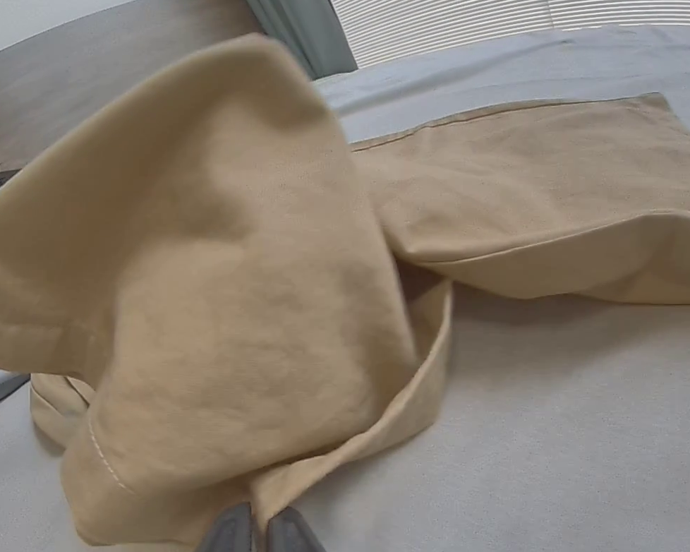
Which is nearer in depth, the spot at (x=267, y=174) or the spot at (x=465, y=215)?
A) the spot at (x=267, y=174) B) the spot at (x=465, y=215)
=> A
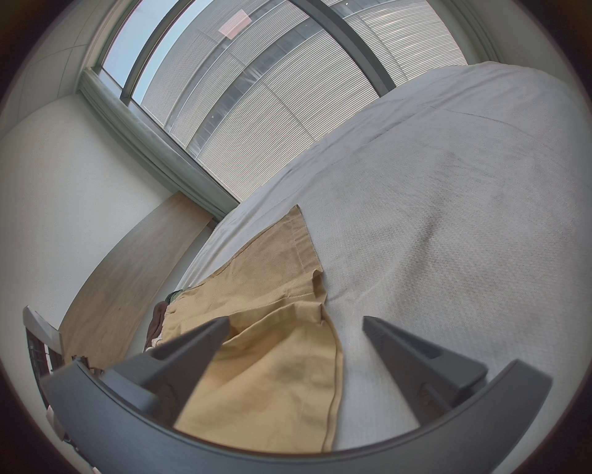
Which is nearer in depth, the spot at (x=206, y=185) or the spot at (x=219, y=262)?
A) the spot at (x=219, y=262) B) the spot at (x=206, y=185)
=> A
